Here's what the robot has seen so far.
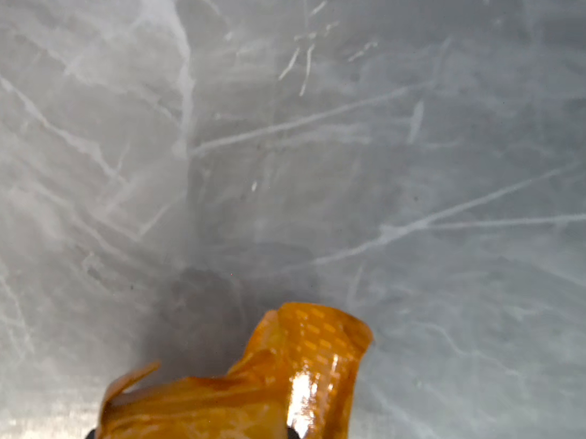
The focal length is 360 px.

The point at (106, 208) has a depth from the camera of 3.8 inches.
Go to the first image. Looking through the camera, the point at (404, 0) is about 4.6 inches away.
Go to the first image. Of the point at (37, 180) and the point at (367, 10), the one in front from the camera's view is the point at (37, 180).
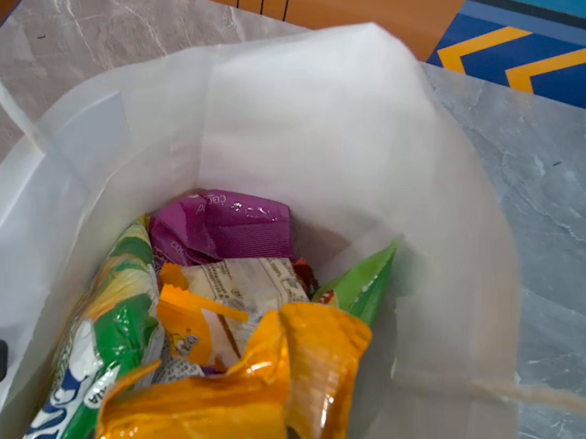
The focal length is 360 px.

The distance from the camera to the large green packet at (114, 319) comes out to 4.4 inches.
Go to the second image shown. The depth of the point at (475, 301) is 5.1 inches.
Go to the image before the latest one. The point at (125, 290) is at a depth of 3.9 inches.
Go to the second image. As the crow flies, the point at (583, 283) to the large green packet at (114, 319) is 19.1 inches.
